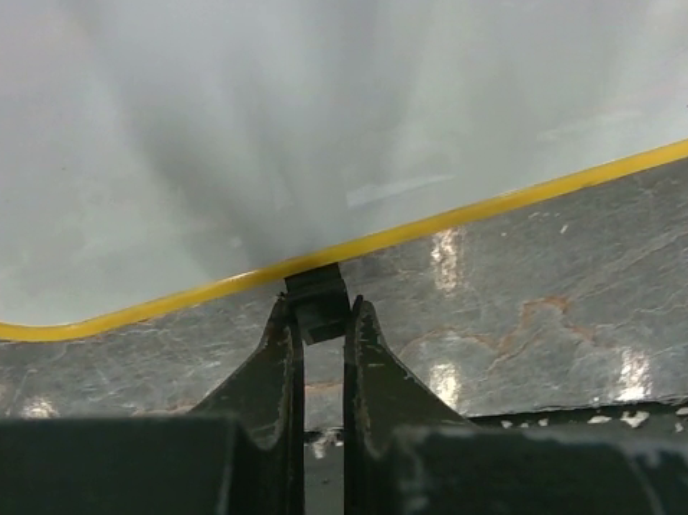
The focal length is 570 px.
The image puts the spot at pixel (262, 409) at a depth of 8.3 cm.
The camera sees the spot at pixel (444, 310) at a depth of 16.3 cm.
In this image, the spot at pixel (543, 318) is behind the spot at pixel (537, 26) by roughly 4.2 cm.
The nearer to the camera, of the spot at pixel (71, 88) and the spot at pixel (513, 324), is the spot at pixel (71, 88).
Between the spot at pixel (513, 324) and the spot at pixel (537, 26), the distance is 8.3 cm.
